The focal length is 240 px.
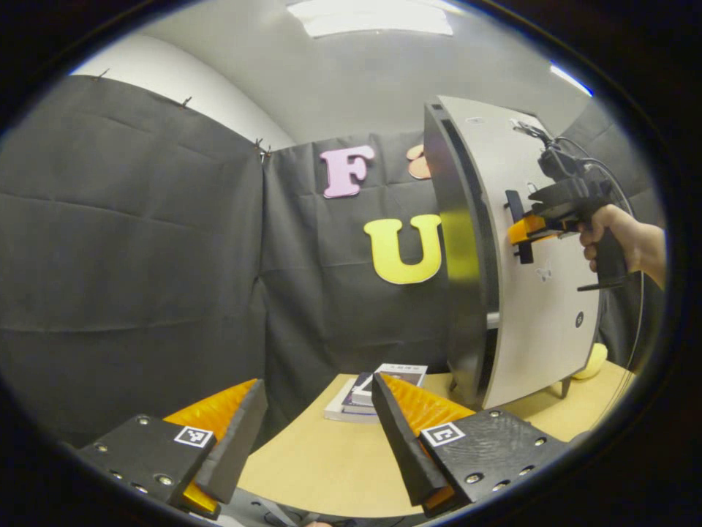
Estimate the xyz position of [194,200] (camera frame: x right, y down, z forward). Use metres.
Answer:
(-0.623, -0.299, 0.760)

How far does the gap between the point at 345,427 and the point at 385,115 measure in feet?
10.075

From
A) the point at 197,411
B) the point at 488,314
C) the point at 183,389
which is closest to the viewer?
the point at 197,411

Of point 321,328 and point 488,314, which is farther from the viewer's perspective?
point 321,328

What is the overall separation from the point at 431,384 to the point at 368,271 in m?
0.599

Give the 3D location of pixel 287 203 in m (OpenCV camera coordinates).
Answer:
(-0.320, -0.354, 1.130)

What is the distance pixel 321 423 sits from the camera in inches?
21.05

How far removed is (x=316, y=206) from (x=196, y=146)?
69.6cm

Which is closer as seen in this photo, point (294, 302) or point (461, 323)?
point (461, 323)

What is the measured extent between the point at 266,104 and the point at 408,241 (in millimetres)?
2467

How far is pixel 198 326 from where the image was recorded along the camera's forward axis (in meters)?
0.688

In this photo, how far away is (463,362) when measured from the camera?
539mm

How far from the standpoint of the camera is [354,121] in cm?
237.6

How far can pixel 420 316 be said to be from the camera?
0.956 meters

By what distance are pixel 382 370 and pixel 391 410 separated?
2.346ft

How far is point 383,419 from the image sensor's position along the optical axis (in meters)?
0.106

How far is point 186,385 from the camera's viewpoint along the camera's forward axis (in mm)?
566

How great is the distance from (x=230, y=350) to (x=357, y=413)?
57.2cm

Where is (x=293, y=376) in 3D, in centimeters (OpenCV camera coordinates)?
(-26.2, 63.0, 99.8)

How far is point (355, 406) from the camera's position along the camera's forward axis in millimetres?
554

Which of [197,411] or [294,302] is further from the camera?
[294,302]

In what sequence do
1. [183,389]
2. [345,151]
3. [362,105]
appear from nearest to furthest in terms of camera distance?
[183,389], [345,151], [362,105]

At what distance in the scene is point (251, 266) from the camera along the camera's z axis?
39.50 inches
